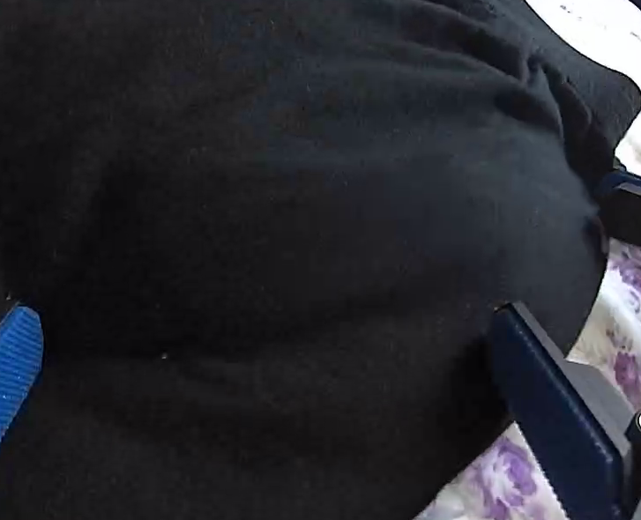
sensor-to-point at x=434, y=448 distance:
4.2 inches
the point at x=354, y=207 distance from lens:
4.8 inches
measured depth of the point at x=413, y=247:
4.8 inches
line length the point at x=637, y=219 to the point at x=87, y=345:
6.6 inches
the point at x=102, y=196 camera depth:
4.5 inches
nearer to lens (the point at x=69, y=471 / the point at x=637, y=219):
the point at x=69, y=471
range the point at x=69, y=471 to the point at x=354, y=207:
3.2 inches
